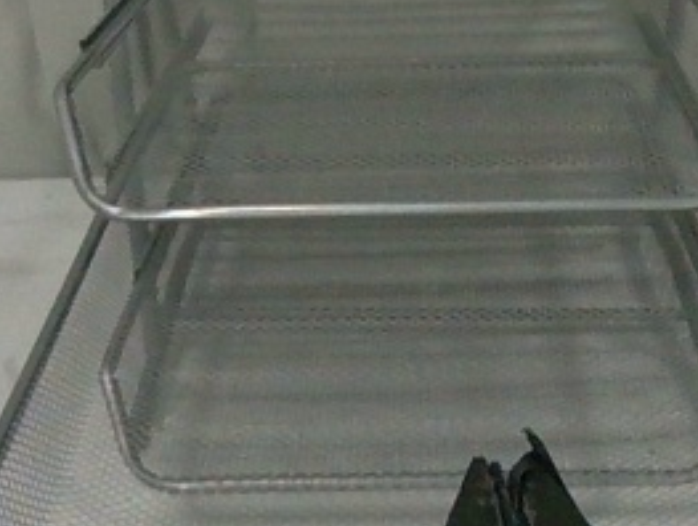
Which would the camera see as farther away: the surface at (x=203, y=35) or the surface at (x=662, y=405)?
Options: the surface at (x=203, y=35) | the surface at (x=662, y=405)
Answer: the surface at (x=203, y=35)
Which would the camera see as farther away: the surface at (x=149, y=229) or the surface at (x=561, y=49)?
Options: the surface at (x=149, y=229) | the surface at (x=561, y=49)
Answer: the surface at (x=561, y=49)
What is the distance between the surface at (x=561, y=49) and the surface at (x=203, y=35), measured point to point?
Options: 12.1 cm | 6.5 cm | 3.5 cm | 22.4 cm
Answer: 22.4 cm
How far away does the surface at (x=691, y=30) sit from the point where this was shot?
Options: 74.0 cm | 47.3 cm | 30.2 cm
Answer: 47.3 cm
